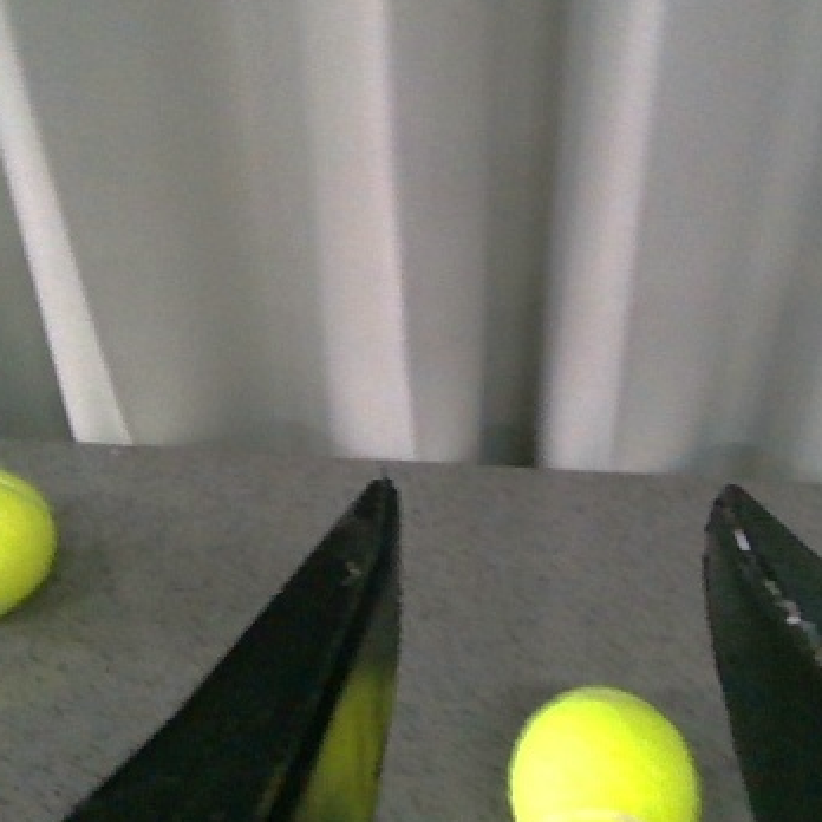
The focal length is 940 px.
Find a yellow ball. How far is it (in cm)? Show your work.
Pixel: (603, 773)
Endpoints: (509, 770), (695, 770)
Apparent size = 695 - 509 = 186 px
Actual size: about 6.6 cm
Depth = focal length * actual size / apparent size = 940 * 6.6 / 186 = 33.4 cm
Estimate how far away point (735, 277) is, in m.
0.481
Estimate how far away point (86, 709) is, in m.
0.401
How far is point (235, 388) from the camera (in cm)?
55.0
